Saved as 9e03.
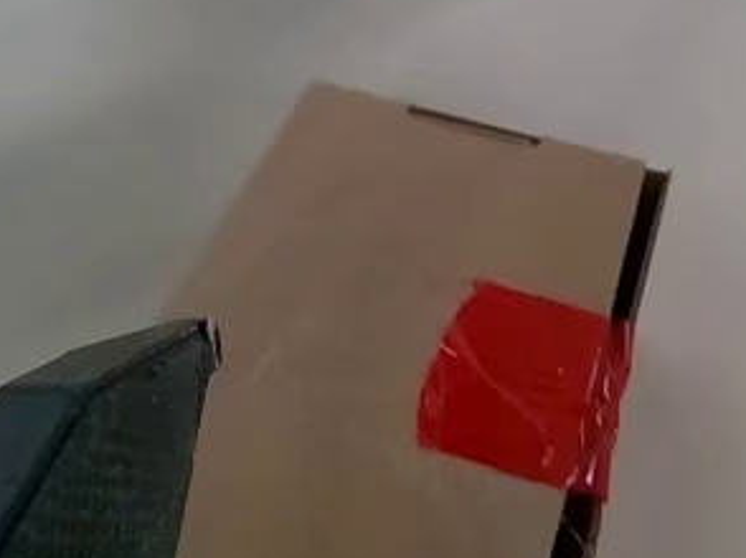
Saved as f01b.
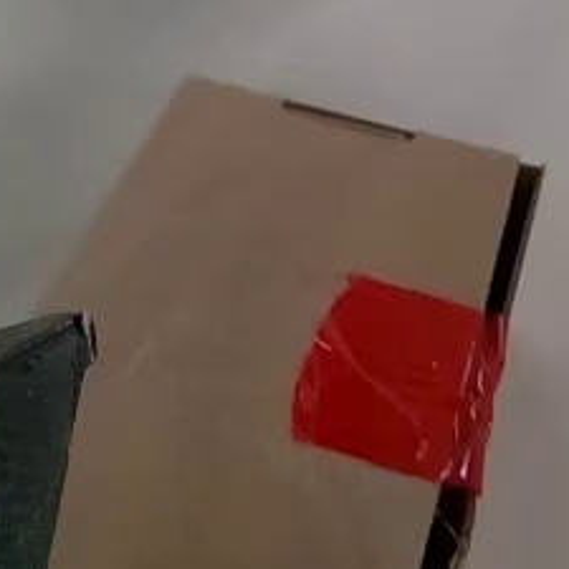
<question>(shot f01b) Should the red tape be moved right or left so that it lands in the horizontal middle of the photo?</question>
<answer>left</answer>
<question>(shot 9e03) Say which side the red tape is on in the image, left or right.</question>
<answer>right</answer>
